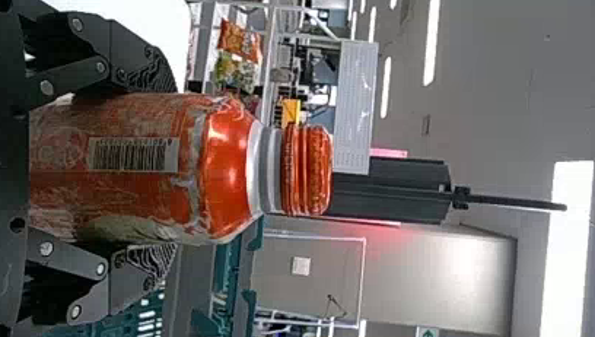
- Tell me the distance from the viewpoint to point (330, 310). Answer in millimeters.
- 2307 millimeters
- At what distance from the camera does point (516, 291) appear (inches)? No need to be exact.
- 88 inches
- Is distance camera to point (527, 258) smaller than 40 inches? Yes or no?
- no
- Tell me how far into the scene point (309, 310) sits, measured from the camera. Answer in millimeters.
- 2321 millimeters
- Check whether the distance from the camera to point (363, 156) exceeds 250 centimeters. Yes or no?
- no
